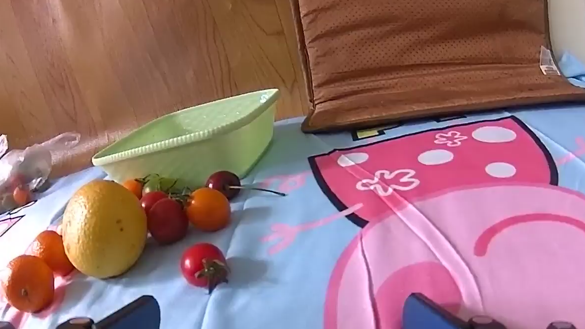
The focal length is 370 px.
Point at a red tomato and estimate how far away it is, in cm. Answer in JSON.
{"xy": [204, 267], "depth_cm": 18.9}
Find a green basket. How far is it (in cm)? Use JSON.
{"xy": [196, 141], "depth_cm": 28.4}
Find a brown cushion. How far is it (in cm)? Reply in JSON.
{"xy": [417, 25], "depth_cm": 42.0}
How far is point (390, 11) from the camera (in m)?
0.41
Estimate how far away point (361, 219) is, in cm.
21.7
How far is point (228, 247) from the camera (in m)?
0.23
